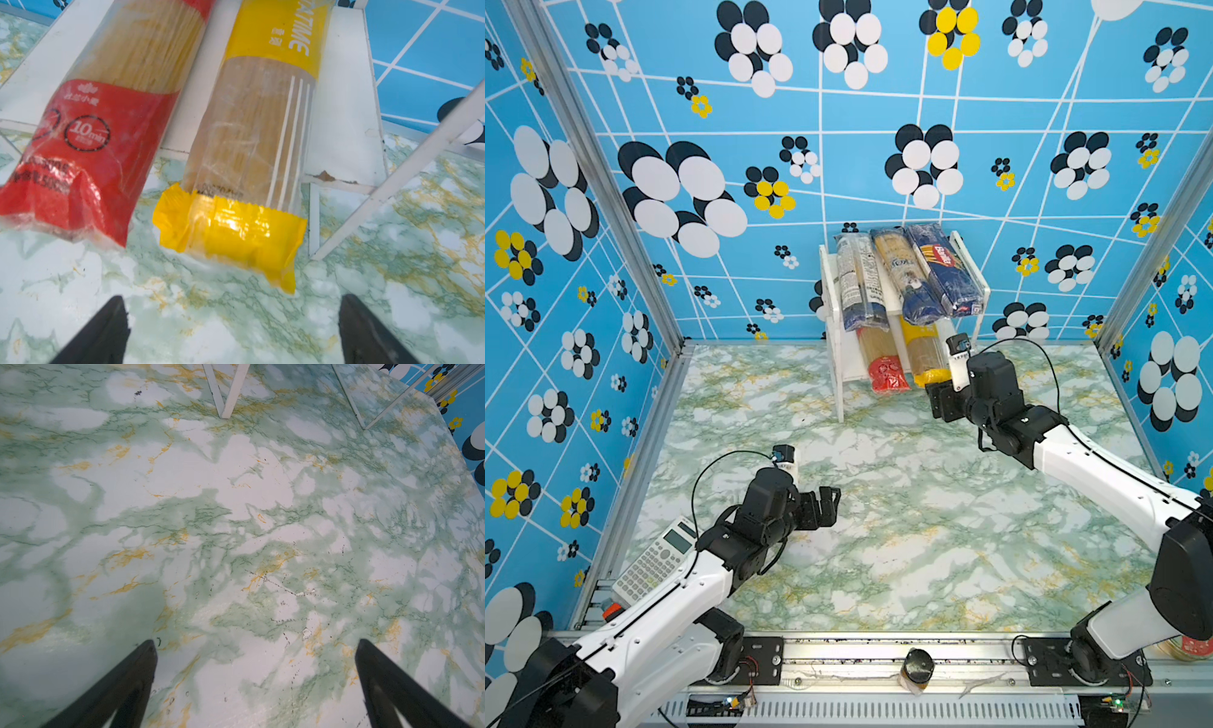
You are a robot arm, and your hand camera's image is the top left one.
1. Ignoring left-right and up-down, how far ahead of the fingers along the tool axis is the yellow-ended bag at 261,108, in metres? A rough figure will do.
0.09 m from the fingertips.
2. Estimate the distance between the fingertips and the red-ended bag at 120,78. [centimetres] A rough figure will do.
14 cm from the fingertips.
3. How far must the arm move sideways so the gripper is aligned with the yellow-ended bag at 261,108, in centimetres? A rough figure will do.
2 cm to the right or so.
